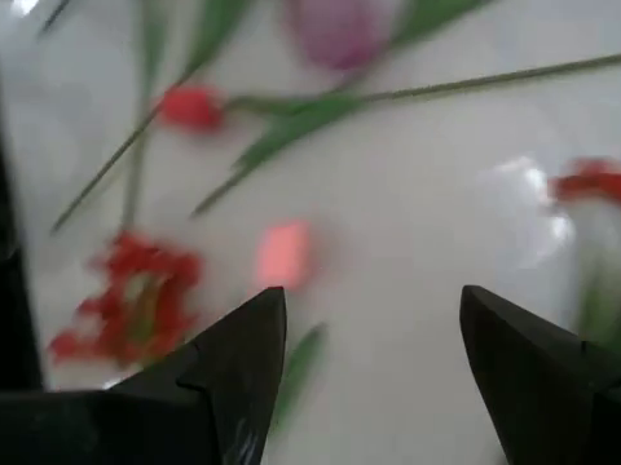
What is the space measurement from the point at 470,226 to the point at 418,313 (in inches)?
2.43

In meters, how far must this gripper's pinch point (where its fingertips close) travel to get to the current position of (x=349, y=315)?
0.166

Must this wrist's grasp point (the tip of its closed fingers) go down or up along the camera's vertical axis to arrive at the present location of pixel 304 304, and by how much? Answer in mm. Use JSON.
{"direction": "down", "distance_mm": 30}

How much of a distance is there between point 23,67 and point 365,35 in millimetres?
382

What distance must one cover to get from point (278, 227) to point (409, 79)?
13.3cm

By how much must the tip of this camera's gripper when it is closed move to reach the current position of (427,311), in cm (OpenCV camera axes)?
(5.5, 3.0, 14.3)

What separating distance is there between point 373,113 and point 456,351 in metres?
0.165

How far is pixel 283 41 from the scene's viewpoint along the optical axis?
324 millimetres

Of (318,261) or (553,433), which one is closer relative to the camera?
(553,433)

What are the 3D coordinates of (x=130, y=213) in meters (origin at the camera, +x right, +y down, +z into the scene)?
(-0.150, -0.016, 0.356)

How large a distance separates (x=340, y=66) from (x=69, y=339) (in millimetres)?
295

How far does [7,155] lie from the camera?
43.3 centimetres

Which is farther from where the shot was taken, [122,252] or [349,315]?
[122,252]

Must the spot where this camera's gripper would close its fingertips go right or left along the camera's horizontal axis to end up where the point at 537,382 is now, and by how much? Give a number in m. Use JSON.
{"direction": "right", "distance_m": 0.022}

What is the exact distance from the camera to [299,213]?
29.6 cm

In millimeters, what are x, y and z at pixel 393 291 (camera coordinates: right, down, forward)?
(53, 37, 261)

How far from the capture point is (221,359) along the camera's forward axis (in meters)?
0.067

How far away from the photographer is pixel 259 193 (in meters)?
0.311

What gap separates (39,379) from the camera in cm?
36.7

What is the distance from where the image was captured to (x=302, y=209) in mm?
295

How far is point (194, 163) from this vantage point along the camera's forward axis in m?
0.339

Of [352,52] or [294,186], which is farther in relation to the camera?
[294,186]

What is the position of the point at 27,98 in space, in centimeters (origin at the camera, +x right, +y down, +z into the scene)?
(-28.4, -13.5, 43.5)

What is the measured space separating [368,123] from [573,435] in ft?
0.817

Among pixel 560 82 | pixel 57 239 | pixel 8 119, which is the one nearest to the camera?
pixel 560 82

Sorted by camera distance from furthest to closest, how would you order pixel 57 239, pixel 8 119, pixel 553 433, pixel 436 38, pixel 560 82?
pixel 8 119
pixel 57 239
pixel 436 38
pixel 560 82
pixel 553 433

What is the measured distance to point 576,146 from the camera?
232mm
